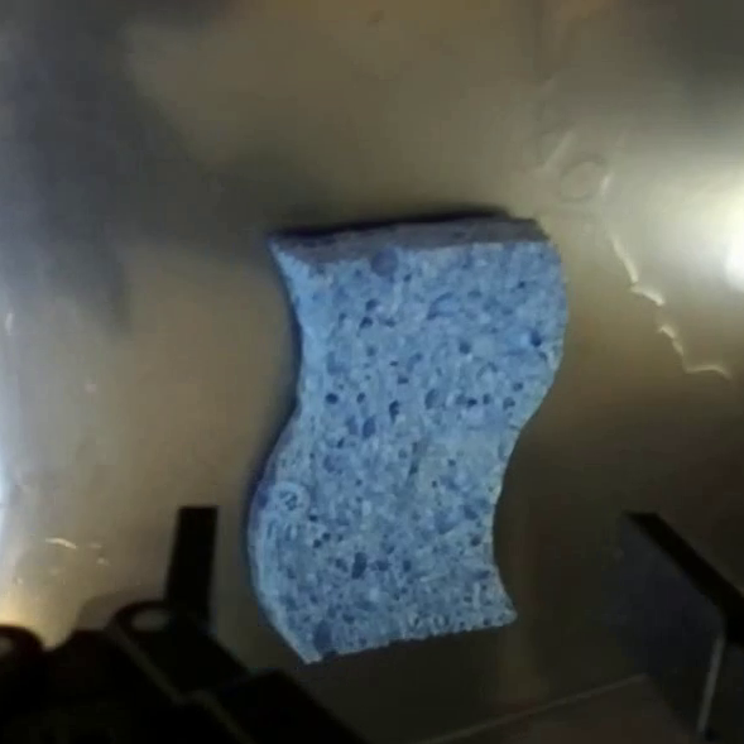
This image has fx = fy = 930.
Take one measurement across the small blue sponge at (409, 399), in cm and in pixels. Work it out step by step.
Real span ≈ 11.0 cm
Endpoints: (389, 642), (424, 223)
Apparent span = √((424 − 389)² + (642 − 223)²) = 420 px
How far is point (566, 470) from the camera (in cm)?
26.4
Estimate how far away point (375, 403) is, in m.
0.221
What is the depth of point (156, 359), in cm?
21.9
